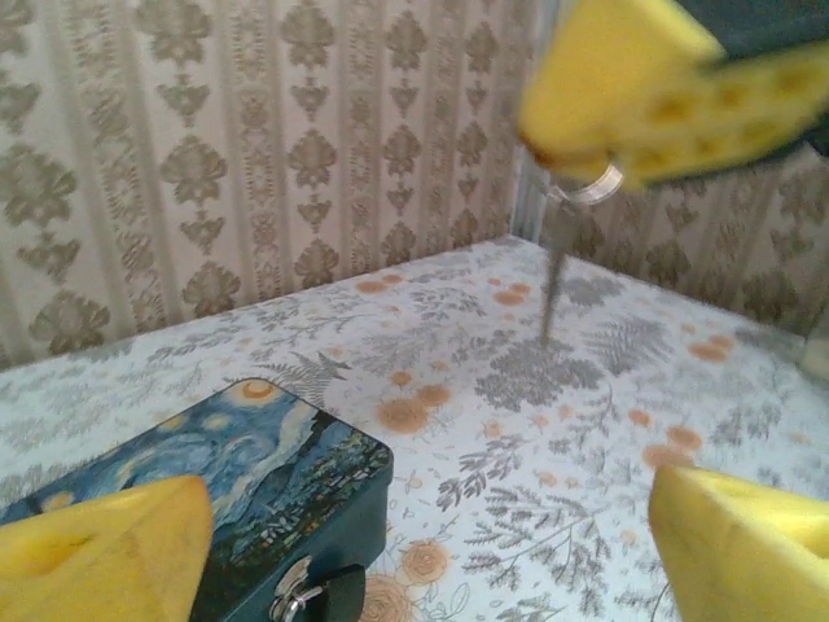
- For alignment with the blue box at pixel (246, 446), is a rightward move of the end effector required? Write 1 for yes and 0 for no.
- 0
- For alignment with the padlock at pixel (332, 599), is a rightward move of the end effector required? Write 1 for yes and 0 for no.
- 0
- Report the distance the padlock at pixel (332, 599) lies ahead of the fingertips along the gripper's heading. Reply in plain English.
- That'd be 9 cm.
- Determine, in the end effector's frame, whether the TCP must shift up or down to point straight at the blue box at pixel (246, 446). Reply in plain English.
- Shift down.
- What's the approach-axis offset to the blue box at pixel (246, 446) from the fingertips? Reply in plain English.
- 15 cm or so.
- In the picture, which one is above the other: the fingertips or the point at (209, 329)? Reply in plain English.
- In the picture, the point at (209, 329) is above the fingertips.
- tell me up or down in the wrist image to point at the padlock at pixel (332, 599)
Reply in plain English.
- Down, in the image.
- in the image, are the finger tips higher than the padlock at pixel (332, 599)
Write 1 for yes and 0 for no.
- 1.
